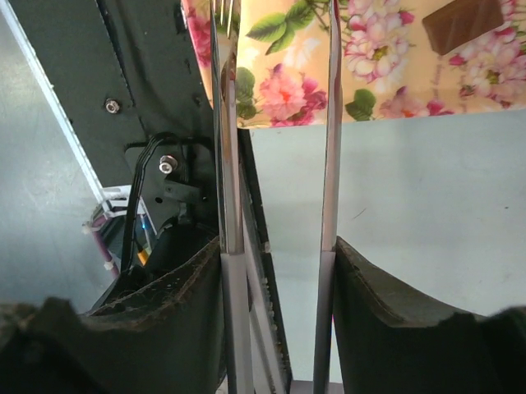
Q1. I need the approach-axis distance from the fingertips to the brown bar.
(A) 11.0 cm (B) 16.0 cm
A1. (A) 11.0 cm

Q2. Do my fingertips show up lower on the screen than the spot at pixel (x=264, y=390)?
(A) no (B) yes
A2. (A) no

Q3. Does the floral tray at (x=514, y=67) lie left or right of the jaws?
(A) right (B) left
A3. (A) right

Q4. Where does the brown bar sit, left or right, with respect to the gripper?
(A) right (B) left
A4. (A) right

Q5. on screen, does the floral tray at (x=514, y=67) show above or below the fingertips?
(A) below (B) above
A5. (B) above

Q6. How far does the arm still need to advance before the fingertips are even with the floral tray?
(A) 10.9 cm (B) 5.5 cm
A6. (A) 10.9 cm

